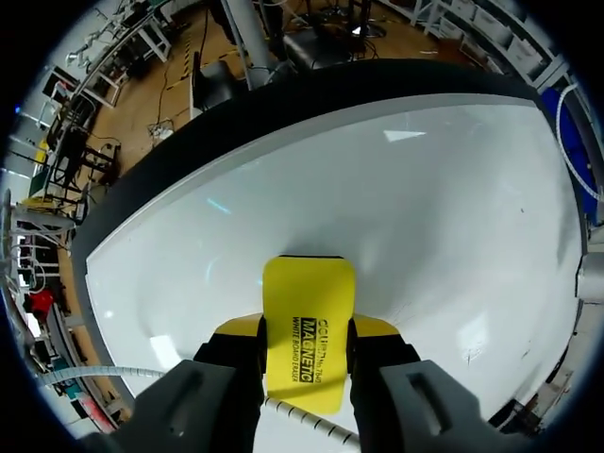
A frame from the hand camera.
Q: Could you estimate how far the eraser @ (309, 330) is from the camera?
A) 0.091m B) 0.345m C) 0.177m D) 0.046m
A: A)
Q: Report the depth value at pixel (331, 183).
A) 0.231m B) 0.731m C) 0.130m D) 0.411m
A: C)
Q: Quick one: depth of pixel (331, 219)?
A) 0.075m B) 0.025m C) 0.043m D) 0.128m
A: D)
